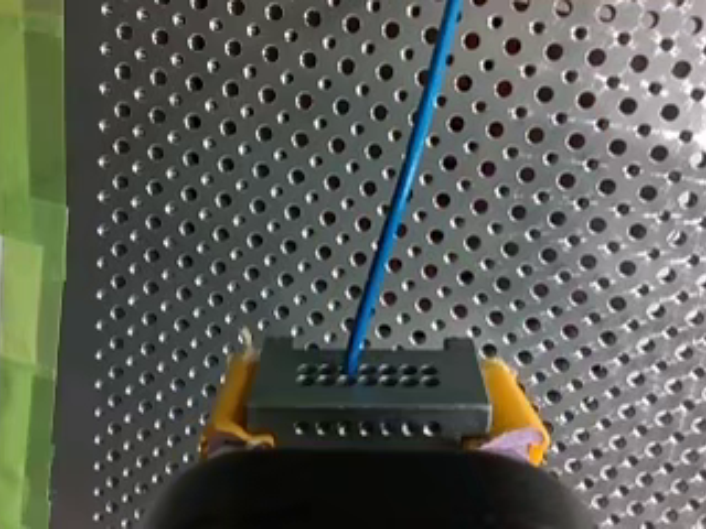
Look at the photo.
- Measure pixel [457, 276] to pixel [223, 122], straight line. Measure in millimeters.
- 152 mm
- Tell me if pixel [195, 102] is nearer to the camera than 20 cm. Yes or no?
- no
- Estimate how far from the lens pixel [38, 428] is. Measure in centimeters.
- 43.5 cm
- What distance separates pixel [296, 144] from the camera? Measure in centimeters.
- 36.0 cm
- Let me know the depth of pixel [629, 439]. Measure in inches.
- 14.6 in
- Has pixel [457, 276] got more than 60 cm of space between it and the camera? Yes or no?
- no
